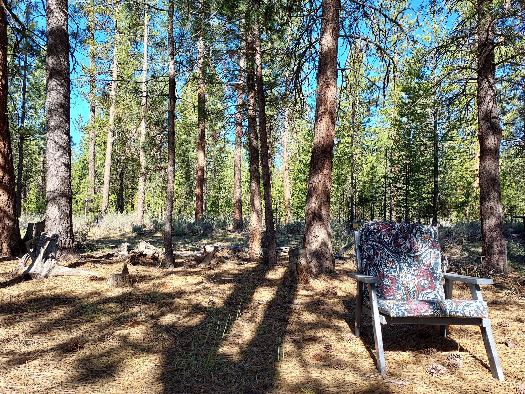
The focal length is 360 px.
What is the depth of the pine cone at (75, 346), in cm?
253.8
